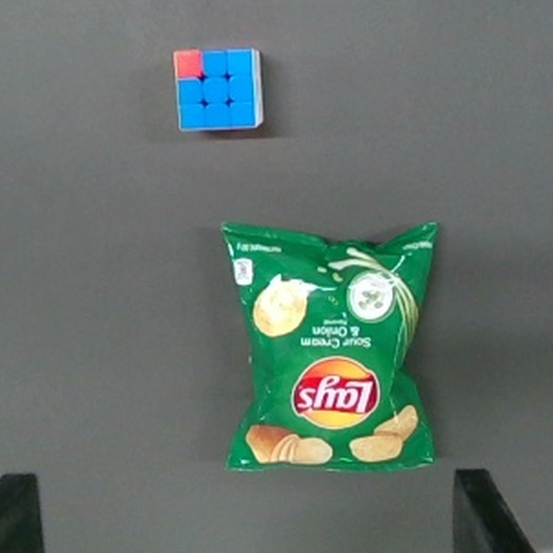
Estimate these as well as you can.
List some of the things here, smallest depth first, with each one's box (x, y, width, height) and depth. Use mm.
- blue puzzle cube: [173, 49, 90, 82]; 496 mm
- green chip bag: [223, 223, 215, 248]; 534 mm

